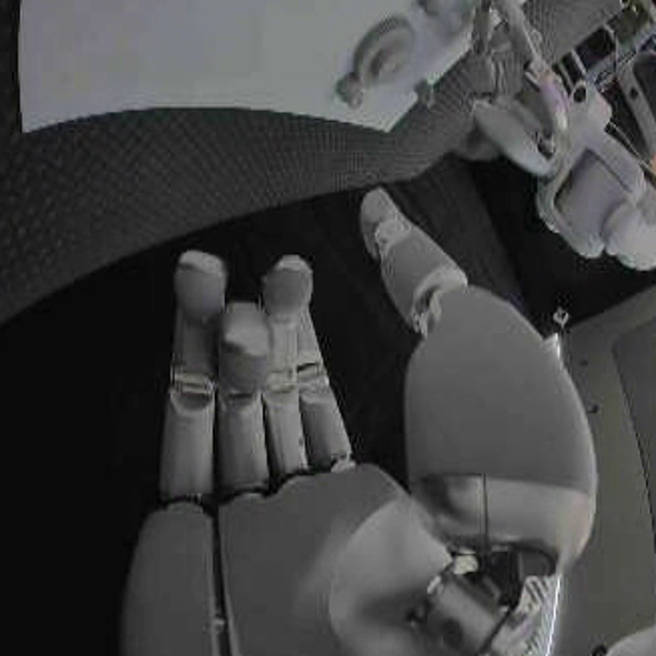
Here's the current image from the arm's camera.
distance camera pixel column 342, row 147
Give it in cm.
32.2cm
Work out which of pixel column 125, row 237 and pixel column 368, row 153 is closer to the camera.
pixel column 125, row 237
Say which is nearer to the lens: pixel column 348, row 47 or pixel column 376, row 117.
pixel column 348, row 47
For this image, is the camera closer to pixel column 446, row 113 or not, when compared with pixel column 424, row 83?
no
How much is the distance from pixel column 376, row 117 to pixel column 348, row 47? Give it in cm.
14.4cm
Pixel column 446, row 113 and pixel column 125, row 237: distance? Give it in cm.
51.6cm
